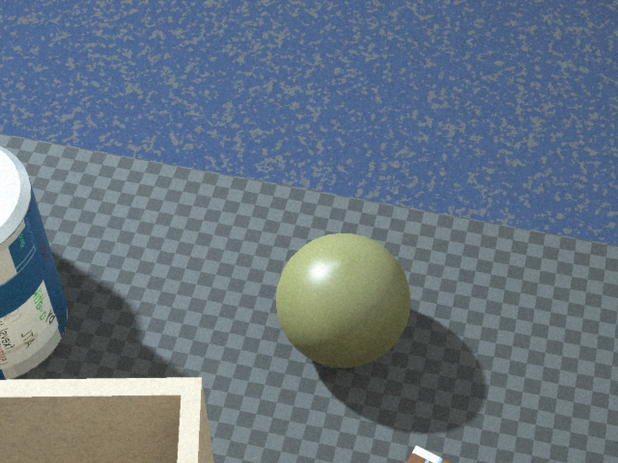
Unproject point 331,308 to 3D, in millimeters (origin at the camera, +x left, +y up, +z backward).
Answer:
(-11, -36, -556)

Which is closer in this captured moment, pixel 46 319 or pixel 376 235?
pixel 46 319

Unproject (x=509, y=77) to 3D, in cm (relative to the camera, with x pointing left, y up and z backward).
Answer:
(-30.5, 23.4, -180.6)

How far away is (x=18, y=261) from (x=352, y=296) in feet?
0.506

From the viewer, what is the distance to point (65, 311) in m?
0.611

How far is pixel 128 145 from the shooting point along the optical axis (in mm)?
1725

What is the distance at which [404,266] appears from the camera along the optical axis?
64.2cm

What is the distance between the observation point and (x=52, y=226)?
658mm

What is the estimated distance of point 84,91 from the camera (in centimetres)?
178.9

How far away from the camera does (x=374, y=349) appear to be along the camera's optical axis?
1.865 feet

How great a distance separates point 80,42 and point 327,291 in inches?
54.45

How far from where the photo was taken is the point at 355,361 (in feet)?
1.877

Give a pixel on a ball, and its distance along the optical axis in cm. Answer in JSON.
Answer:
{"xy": [343, 300], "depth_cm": 55.5}

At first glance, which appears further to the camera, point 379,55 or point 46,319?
point 379,55

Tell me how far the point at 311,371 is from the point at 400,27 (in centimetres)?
133.6

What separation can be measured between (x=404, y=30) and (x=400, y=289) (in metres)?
1.347

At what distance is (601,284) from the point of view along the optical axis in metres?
0.635

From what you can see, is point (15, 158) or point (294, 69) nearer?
point (15, 158)
